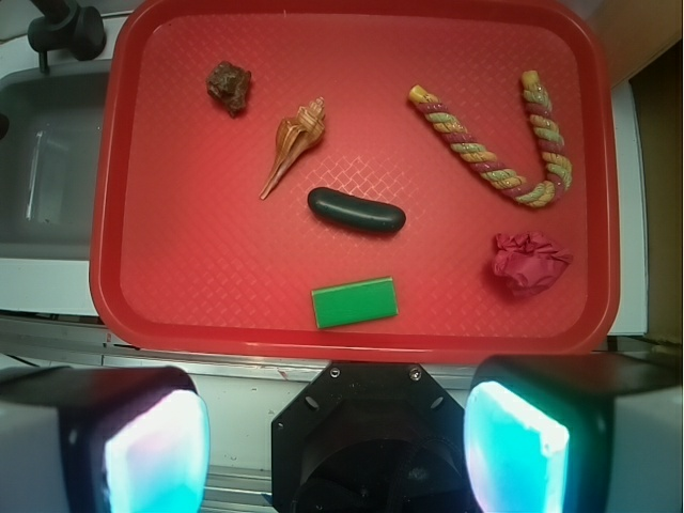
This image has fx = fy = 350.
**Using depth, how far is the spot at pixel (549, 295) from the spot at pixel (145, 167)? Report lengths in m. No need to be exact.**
0.34

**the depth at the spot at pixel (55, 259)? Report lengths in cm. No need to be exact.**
31

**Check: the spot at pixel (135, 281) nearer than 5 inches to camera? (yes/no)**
No

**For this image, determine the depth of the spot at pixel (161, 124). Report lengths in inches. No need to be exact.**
11

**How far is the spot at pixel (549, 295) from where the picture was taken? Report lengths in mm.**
267

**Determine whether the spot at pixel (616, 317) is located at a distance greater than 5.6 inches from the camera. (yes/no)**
Yes

